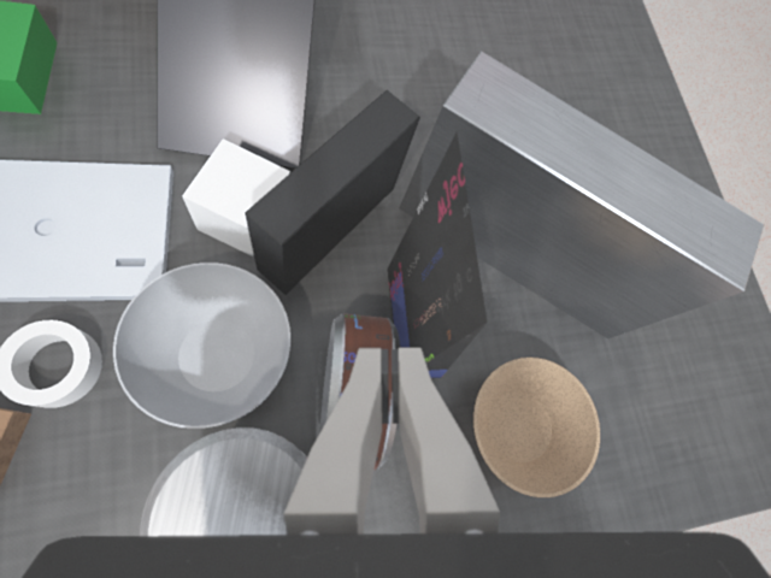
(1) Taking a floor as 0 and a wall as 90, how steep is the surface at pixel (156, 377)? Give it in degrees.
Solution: 54
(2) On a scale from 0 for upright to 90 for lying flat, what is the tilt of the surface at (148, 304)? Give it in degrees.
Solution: 17
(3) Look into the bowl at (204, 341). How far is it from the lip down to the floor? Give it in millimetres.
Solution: 42
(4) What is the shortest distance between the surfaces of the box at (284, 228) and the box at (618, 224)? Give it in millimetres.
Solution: 12
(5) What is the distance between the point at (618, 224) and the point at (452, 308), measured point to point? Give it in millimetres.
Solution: 116
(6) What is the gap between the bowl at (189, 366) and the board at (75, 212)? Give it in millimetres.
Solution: 19
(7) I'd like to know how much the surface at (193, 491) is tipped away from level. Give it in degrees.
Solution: 0
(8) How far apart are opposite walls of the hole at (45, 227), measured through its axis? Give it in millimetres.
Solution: 12
